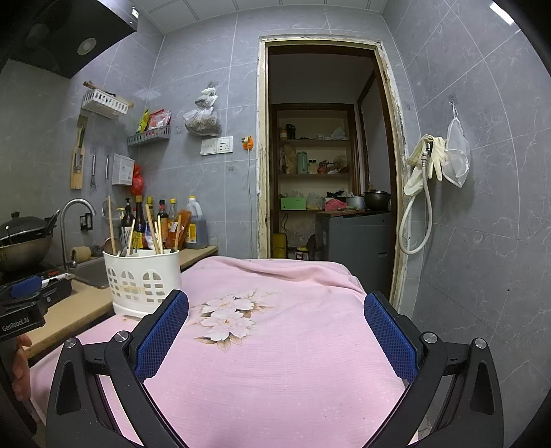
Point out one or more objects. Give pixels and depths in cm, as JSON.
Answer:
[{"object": "white holder", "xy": [143, 279], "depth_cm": 30.2}]

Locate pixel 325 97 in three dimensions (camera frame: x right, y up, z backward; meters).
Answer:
(0.581, 1.476, -1.977)

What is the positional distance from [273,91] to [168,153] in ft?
5.365

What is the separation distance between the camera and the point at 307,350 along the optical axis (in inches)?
10.13

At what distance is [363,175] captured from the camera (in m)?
2.009

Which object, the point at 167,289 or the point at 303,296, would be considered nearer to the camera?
the point at 167,289

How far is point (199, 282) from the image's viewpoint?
52.2cm

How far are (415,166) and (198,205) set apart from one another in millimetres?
1054

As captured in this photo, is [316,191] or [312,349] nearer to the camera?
[312,349]

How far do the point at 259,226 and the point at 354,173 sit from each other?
151.0 cm

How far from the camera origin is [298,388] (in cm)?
18.8

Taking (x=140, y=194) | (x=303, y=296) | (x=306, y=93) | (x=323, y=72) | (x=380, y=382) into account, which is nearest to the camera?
(x=380, y=382)

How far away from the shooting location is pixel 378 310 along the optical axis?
9.1 cm

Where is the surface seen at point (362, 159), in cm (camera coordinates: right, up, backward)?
(92.6, 73.4, -197.2)

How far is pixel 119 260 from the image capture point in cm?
30.0

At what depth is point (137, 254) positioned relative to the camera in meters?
0.368

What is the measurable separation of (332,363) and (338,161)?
7.487 feet

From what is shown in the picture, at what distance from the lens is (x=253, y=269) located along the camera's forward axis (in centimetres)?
59.7
